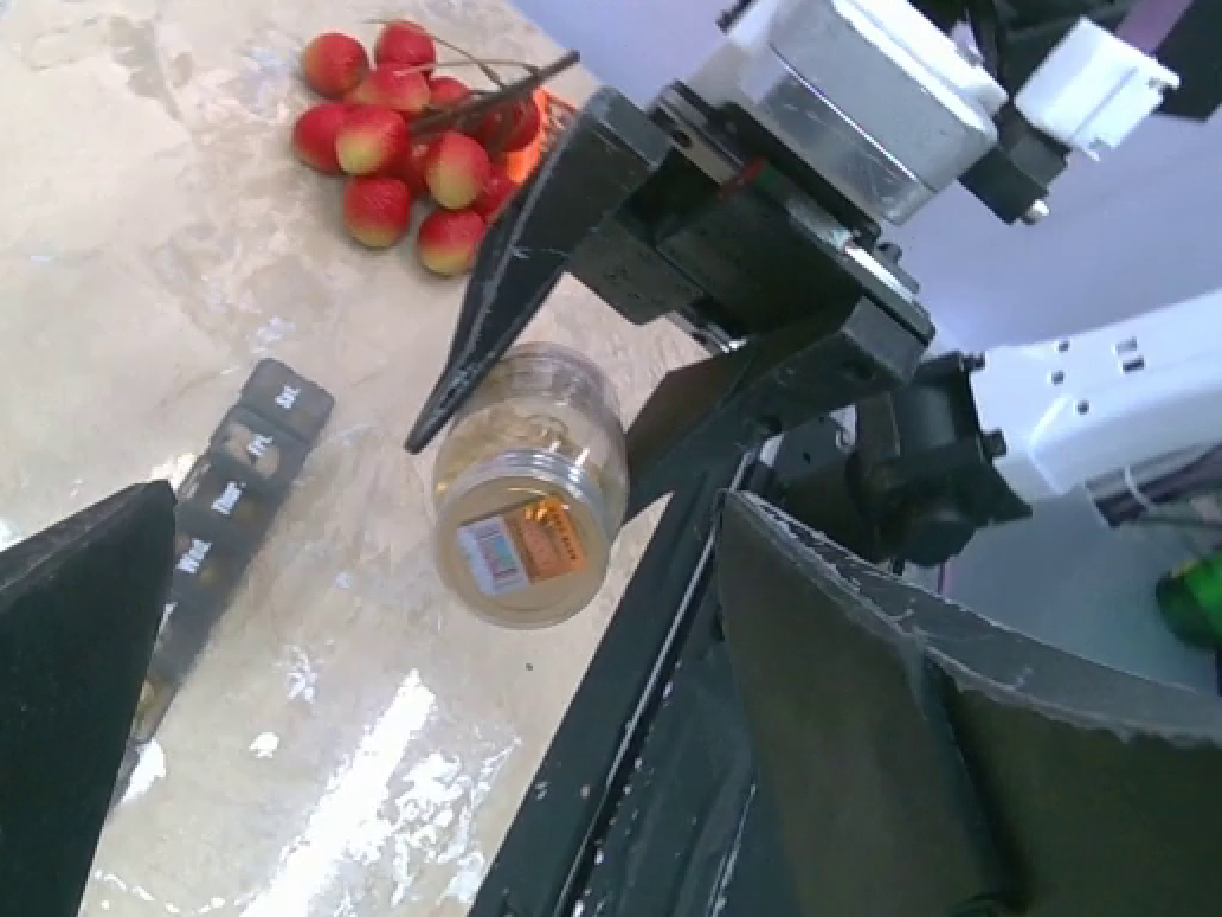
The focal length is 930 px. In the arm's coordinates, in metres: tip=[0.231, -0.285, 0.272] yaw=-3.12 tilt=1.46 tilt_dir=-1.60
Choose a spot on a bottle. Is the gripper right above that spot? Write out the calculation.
Bottle: at (531, 470)
Going straight down, the gripper lands at: (164, 783)
Offset right in the image ≈ 0.036 m
Offset up in the image ≈ 0.031 m
Image right, in the arm's axes = (cos(yaw), sin(yaw)) = (cos(-3.12), sin(-3.12)) = (-1.000, -0.022)
Image up, in the arm's axes = (-sin(yaw), cos(yaw)) = (0.022, -1.000)
Move = offset right * image right + offset up * image up = 0.036 * (-1.000, -0.022) + 0.031 * (0.022, -1.000) = (-0.035, -0.032) m
New position = tip + move = (0.231, -0.285) + (-0.035, -0.032) = (0.196, -0.317) m
Length of the move = sqrt((-0.035)^2 + (-0.032)^2) = 0.047 m
Lined up (within 0.02 m)? 0.047 >= 0.02, so no
